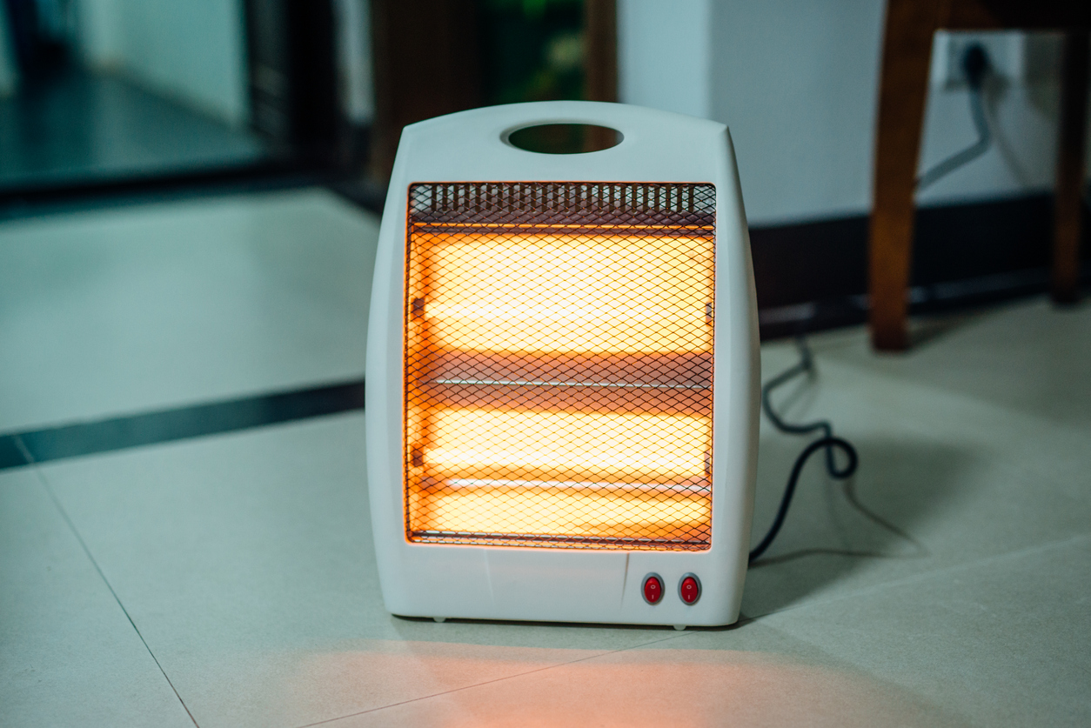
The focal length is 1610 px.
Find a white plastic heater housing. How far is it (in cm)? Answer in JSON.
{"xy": [729, 377], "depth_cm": 108.4}
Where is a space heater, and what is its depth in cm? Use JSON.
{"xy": [563, 372], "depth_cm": 111.3}
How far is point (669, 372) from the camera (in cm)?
110.5
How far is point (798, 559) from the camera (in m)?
1.265
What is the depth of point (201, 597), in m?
1.217
